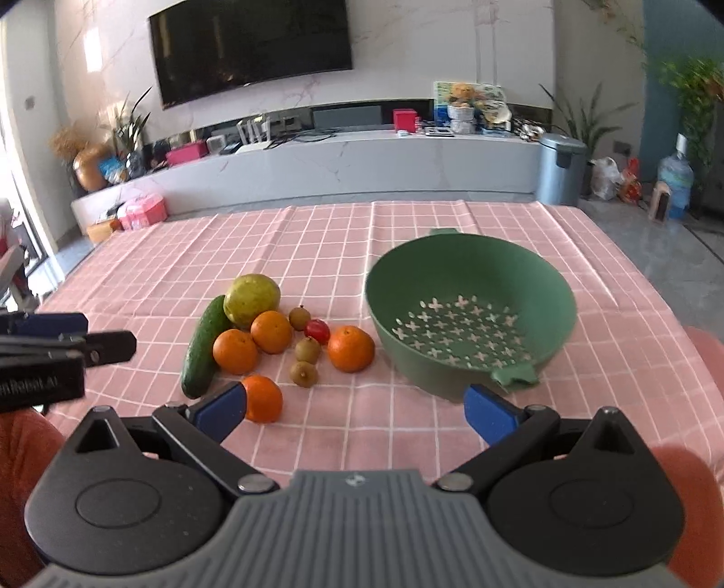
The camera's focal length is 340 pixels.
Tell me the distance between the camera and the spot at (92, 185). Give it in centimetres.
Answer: 178.7
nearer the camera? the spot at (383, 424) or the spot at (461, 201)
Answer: spot at (383, 424)
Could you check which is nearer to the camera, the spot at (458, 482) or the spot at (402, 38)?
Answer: spot at (458, 482)
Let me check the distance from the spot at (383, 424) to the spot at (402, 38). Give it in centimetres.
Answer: 193.8
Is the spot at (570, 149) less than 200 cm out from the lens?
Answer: Yes.
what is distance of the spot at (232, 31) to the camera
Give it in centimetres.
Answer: 133.8
